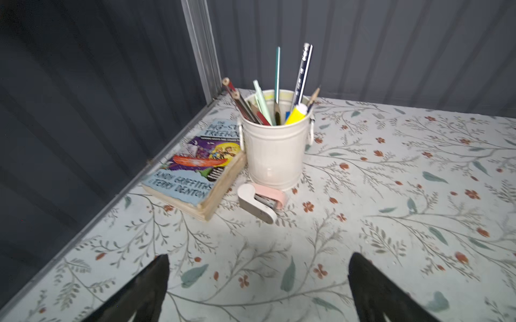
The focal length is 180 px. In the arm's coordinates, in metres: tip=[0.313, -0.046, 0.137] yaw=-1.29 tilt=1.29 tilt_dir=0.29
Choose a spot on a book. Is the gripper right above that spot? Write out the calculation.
Book: at (190, 182)
Spot straight below the gripper: (261, 315)
Error right in the image ≈ -0.102 m
Error up in the image ≈ 0.145 m
Image right, in the arm's axes = (cos(yaw), sin(yaw)) = (cos(-1.29), sin(-1.29)) = (0.277, -0.961)
Image up, in the arm's axes = (-sin(yaw), cos(yaw)) = (0.961, 0.277)
Move = error right * image right + error up * image up = -0.102 * (0.277, -0.961) + 0.145 * (0.961, 0.277) = (0.111, 0.138) m
Goal = tip + move = (0.313, -0.046) + (0.111, 0.138) = (0.424, 0.092) m
Distance to move = sqrt(0.111^2 + 0.138^2) = 0.177 m
Lined up (within 0.02 m)? 0.177 >= 0.02, so no
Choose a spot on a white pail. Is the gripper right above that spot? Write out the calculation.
White pail: at (275, 146)
Spot straight below the gripper: (261, 315)
Error right in the image ≈ 0.022 m
Error up in the image ≈ 0.141 m
Image right, in the arm's axes = (cos(yaw), sin(yaw)) = (cos(-1.29), sin(-1.29)) = (0.277, -0.961)
Image up, in the arm's axes = (-sin(yaw), cos(yaw)) = (0.961, 0.277)
Move = error right * image right + error up * image up = 0.022 * (0.277, -0.961) + 0.141 * (0.961, 0.277) = (0.142, 0.018) m
Goal = tip + move = (0.313, -0.046) + (0.142, 0.018) = (0.455, -0.028) m
Distance to move = sqrt(0.142^2 + 0.018^2) = 0.143 m
Lined up (within 0.02 m)? 0.143 >= 0.02, so no
